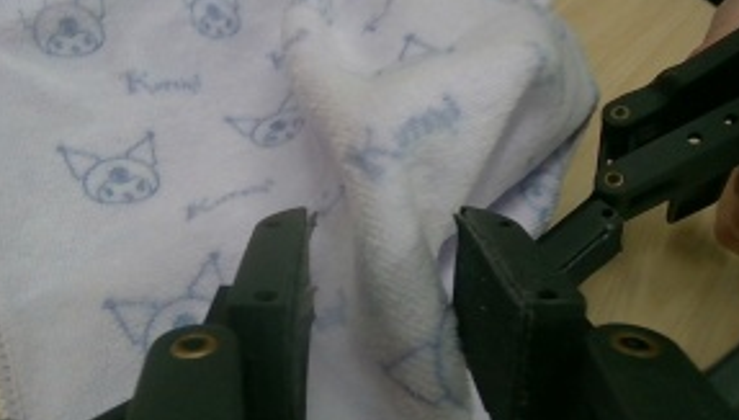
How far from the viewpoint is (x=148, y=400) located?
0.059m

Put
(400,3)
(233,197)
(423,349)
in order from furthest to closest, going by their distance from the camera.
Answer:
(400,3)
(233,197)
(423,349)

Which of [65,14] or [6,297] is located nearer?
[6,297]

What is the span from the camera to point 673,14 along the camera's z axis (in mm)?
411

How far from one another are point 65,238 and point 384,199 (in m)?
0.082

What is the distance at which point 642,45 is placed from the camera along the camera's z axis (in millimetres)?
361

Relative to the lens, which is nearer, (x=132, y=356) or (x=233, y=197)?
(x=132, y=356)

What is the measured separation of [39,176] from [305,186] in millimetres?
74

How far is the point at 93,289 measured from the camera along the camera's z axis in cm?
12.5

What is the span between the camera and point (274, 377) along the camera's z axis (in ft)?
0.239

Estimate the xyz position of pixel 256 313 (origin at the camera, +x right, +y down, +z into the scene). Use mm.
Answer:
(-15, 14, 73)

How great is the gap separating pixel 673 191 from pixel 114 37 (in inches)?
6.94

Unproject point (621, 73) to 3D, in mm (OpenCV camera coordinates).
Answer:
(142, -77, 328)

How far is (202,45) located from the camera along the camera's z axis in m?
0.191

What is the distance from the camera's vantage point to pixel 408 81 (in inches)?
5.72

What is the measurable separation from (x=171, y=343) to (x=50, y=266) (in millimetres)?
75

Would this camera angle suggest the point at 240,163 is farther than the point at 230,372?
Yes

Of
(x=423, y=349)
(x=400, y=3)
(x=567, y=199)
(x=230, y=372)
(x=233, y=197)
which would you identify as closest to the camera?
(x=230, y=372)

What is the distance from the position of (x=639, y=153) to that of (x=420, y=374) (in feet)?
0.329

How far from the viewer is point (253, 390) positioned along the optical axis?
2.89 inches

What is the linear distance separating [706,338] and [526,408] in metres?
0.181

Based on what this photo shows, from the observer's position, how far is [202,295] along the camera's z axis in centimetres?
13.7

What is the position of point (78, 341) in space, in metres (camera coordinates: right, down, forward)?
(-0.062, 0.028, 0.113)
